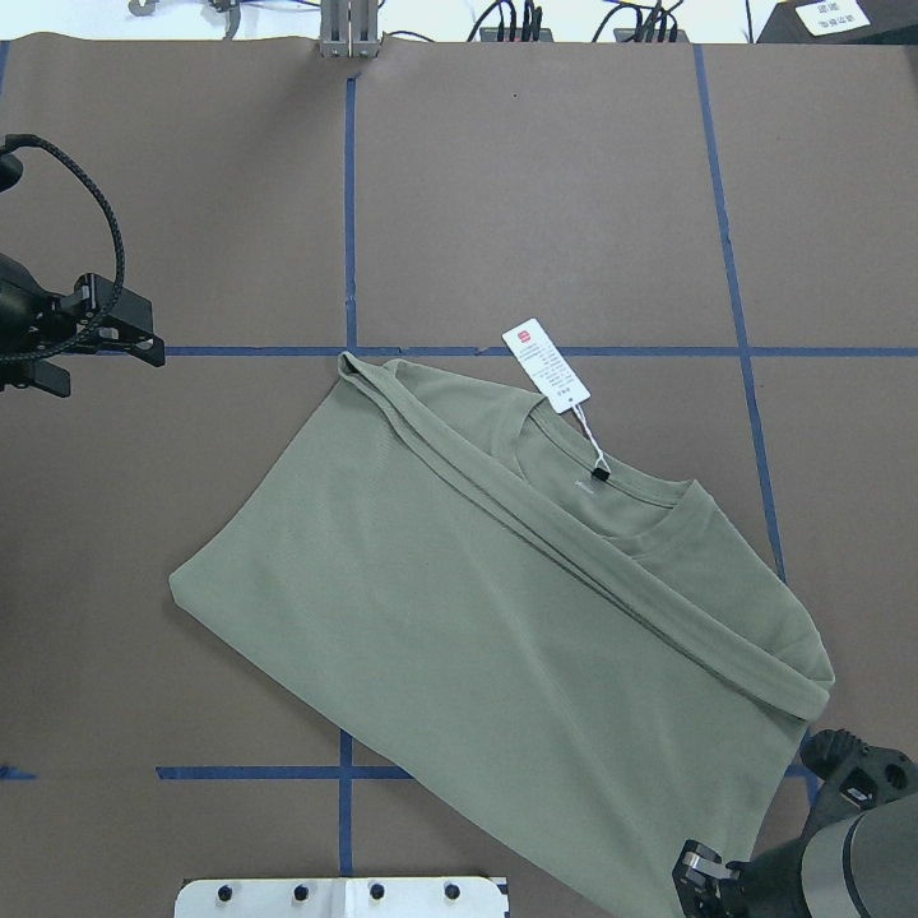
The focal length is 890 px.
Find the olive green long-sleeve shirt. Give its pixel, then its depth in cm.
(596, 650), 78.9 cm
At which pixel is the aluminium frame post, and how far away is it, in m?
(347, 28), 0.991 m
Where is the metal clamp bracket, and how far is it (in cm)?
(231, 9), 119.0 cm
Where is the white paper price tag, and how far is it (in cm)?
(547, 369), 89.3 cm
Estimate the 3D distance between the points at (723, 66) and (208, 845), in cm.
98.9
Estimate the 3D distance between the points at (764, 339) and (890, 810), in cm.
56.2
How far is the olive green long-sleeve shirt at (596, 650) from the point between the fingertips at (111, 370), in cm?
47.6
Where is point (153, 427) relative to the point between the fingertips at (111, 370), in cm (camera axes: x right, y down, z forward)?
-1.1, 3.8, 17.9
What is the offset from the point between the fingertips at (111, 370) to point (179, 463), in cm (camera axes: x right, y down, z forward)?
1.5, 7.3, 17.1
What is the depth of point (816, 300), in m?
0.93
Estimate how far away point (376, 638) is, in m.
0.78
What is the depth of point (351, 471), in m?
0.84
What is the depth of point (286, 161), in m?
0.98
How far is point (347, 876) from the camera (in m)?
0.71
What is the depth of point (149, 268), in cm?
93.3
